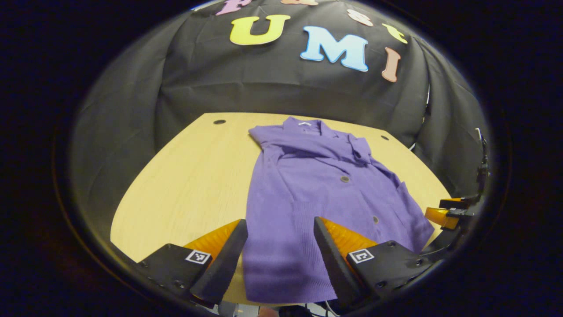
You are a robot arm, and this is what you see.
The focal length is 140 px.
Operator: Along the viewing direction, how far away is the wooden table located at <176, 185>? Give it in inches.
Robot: 10.1 in.
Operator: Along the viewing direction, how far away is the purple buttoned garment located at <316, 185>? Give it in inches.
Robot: 11.7 in.
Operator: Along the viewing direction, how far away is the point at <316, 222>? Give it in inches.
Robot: 5.3 in.
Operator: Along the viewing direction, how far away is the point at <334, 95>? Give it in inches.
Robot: 27.3 in.
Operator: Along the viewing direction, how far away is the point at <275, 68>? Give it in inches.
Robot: 23.8 in.
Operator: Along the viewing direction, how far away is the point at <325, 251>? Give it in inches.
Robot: 3.5 in.
